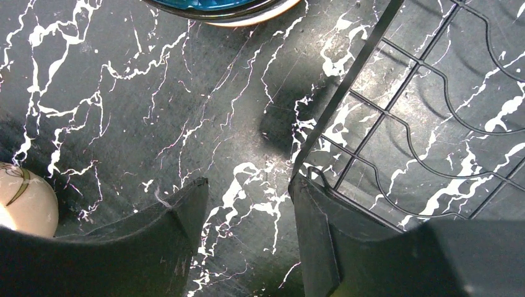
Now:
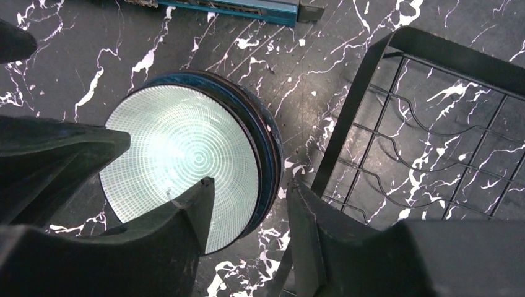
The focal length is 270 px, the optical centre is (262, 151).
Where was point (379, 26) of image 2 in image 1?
out of view
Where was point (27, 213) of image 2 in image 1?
moved
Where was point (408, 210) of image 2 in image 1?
[520, 99]
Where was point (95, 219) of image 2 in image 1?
[89, 100]
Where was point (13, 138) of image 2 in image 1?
moved
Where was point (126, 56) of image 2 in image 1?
out of view
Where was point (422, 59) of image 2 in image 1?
out of view
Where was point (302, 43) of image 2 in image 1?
out of view
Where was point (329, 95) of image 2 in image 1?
out of view
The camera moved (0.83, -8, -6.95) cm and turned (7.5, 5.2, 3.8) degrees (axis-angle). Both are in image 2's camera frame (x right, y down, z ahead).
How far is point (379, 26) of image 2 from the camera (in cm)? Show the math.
In image 1: out of view, so can't triangulate
Depth: about 24.4 cm
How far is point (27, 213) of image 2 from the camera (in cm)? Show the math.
In image 1: it moved, so can't triangulate
Depth: about 10.5 cm
